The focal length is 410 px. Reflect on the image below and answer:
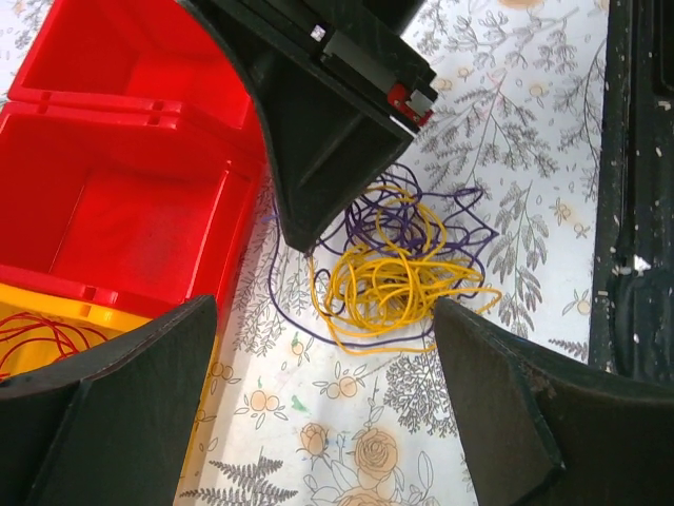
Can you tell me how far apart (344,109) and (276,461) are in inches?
8.51

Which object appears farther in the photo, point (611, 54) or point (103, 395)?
point (611, 54)

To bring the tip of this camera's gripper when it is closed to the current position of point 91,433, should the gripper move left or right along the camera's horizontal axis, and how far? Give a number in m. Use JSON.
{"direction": "left", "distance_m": 0.041}

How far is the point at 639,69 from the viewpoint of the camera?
293 mm

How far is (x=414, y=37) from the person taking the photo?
332 millimetres

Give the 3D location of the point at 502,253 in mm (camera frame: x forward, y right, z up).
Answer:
(273, 115, 2)

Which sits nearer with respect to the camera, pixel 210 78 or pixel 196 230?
pixel 196 230

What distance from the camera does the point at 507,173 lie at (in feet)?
0.944

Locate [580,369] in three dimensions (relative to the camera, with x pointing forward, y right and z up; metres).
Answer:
(0.084, 0.052, -0.023)

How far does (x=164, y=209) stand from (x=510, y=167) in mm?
262

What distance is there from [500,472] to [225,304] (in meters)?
0.209

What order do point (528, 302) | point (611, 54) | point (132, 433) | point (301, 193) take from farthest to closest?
point (611, 54) > point (528, 302) > point (301, 193) > point (132, 433)

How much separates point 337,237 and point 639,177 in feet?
0.682

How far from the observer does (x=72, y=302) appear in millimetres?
230

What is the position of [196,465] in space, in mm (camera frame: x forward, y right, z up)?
(269, -87, -137)

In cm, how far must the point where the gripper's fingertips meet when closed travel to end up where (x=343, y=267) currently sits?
13.0

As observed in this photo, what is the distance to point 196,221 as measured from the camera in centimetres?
31.9

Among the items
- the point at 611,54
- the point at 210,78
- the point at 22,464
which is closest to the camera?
the point at 22,464

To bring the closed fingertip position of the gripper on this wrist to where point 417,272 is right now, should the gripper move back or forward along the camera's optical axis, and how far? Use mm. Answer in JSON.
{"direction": "forward", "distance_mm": 108}

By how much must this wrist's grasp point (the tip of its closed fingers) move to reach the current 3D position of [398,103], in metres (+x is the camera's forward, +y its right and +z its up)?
(0.006, 0.028, 0.076)

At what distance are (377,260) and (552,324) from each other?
11.6cm

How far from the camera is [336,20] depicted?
5.28 inches

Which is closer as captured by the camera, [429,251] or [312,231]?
[312,231]

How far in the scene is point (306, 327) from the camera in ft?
0.925

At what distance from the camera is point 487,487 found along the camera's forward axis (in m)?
0.102

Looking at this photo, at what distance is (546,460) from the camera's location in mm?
74

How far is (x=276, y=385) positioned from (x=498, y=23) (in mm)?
321
